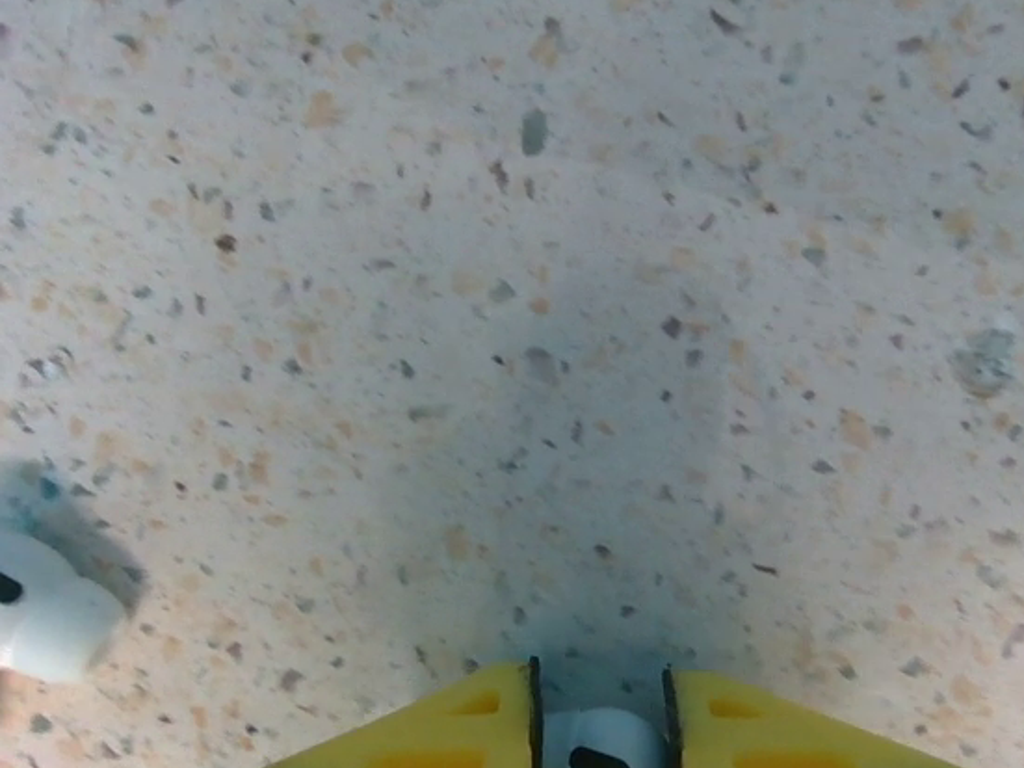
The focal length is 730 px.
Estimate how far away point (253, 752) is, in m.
0.097
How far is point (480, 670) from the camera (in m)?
0.087
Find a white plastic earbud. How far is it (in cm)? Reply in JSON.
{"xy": [60, 618], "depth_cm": 8.6}
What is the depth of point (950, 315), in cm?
9.1
